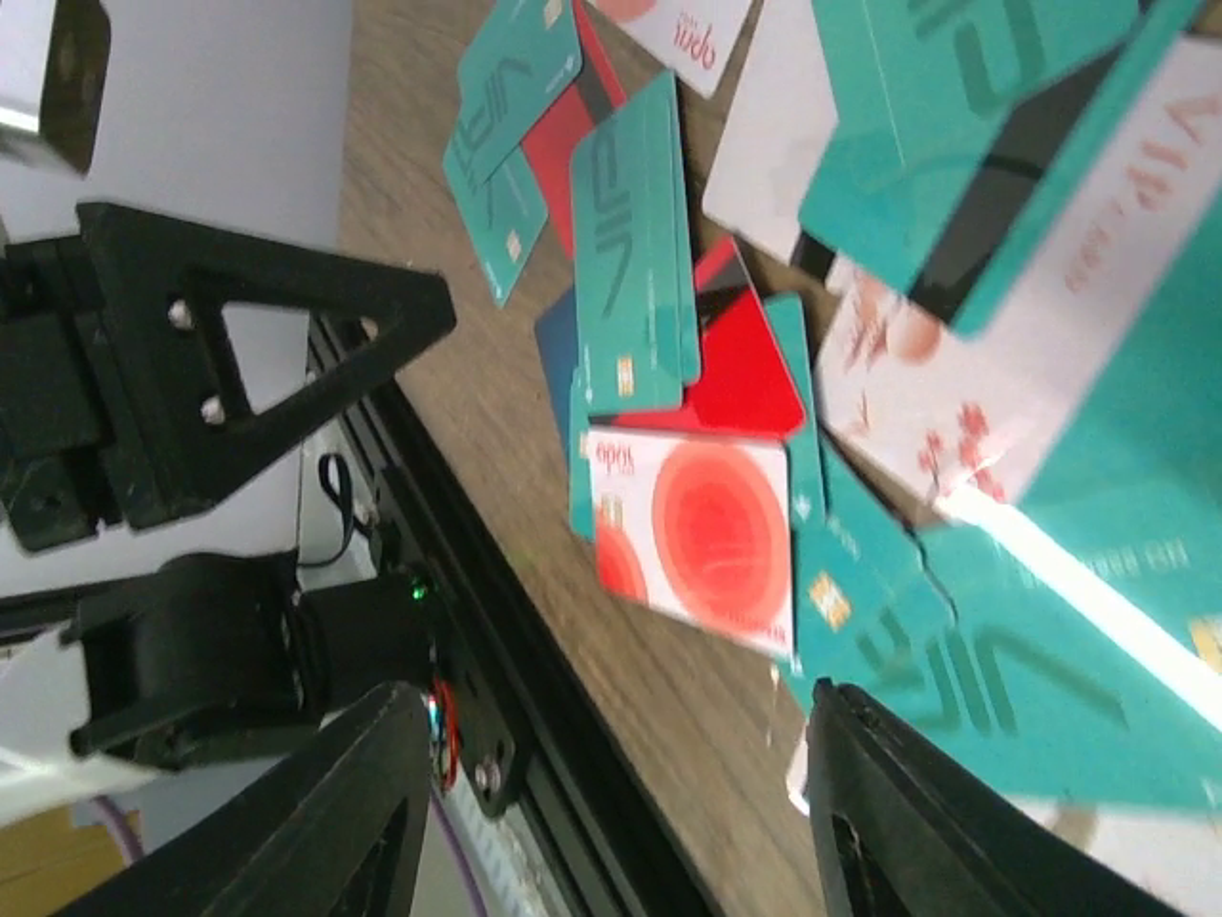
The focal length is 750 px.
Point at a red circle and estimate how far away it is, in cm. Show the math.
Pixel: (718, 516)
Edge pixels: (721, 444), (721, 631)
Size in pixels = 631 - 444 = 187 px
Real size: about 5.2 cm
Distance from the camera = focal length * real size / size in pixels = 750 * 5.2 / 187 = 20.9 cm
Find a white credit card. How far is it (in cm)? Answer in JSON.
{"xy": [783, 119], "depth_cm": 17.3}
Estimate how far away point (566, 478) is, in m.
0.276
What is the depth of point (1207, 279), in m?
0.109
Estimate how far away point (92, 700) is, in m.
0.290
